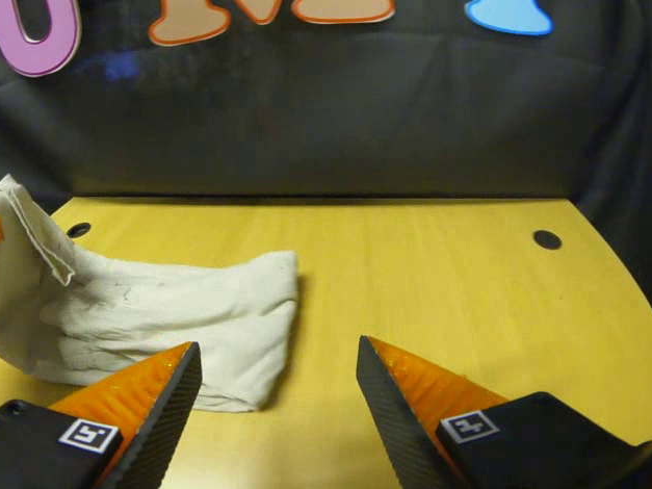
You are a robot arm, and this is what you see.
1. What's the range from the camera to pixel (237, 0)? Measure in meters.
0.332 m
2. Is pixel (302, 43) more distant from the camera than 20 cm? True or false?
True
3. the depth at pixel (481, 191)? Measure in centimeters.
56.1 cm
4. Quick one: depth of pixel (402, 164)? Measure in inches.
20.8 in
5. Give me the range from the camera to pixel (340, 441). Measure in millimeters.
256 mm
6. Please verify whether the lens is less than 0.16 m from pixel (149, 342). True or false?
False
